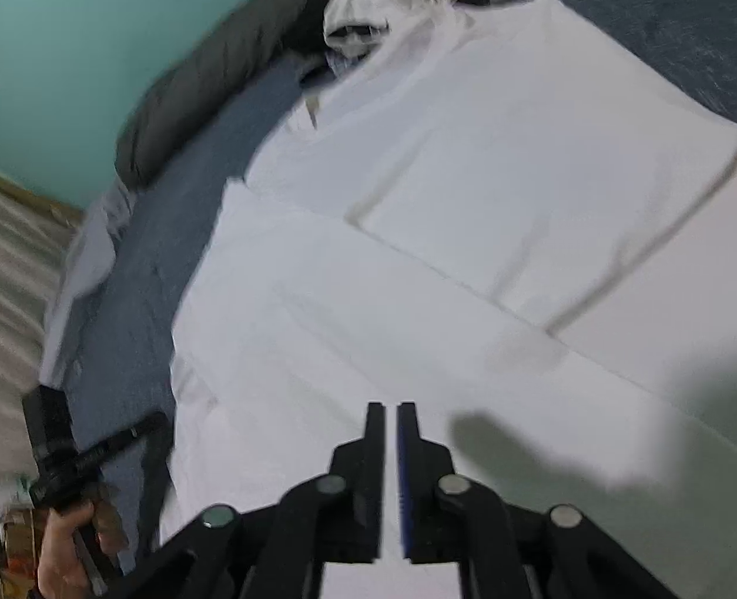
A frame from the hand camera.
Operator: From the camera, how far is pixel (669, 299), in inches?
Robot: 3.9
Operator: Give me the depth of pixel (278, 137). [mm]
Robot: 370
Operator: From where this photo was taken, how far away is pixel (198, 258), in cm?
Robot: 40.8
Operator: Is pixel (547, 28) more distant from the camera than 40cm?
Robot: No.
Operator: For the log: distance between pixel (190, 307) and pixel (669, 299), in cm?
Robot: 38.9
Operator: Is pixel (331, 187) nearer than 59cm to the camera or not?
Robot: Yes.
